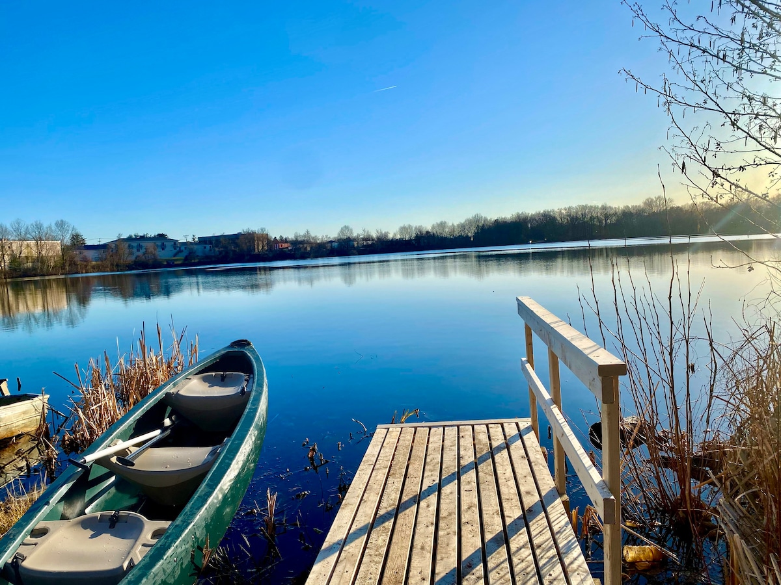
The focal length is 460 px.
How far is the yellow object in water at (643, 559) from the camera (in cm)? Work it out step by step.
Endpoints: (623, 557), (664, 556)
Real size: about 30.9 cm
Size in pixels = sqrt((664 - 623)^2 + (557 - 556)^2) = 41 px
Depth = focal length * real size / size in pixels = 460 * 30.9 / 41 = 346.7 cm
